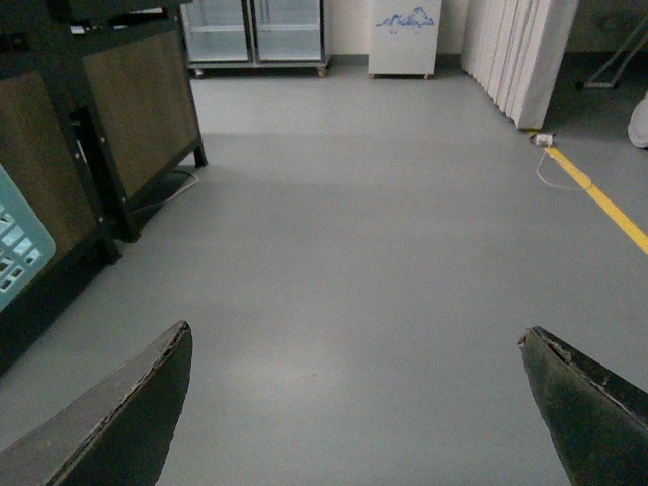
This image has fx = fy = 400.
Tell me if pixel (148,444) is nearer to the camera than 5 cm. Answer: nope
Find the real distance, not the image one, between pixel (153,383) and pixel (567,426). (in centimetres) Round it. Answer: My estimate is 9 cm.
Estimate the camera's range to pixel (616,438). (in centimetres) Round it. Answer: Approximately 7 cm.
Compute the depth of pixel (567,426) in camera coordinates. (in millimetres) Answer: Maybe 84 mm.
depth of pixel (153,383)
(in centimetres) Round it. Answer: Pixel (153,383) sits about 8 cm away.
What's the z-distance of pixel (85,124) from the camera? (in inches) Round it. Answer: 43 in or so.
